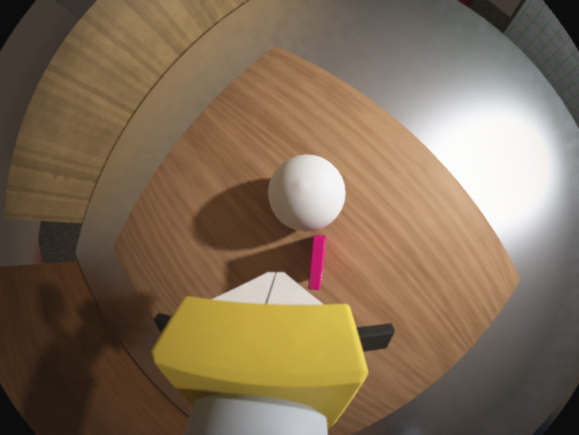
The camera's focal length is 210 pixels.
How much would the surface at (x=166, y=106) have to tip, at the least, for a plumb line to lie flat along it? 90 deg
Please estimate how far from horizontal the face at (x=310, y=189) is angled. 12 deg
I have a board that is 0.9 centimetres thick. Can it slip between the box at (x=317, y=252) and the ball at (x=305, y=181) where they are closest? no
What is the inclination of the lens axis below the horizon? 79 deg
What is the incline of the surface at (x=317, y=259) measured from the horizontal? 0 deg
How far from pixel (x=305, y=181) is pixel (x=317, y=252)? 5.5 centimetres
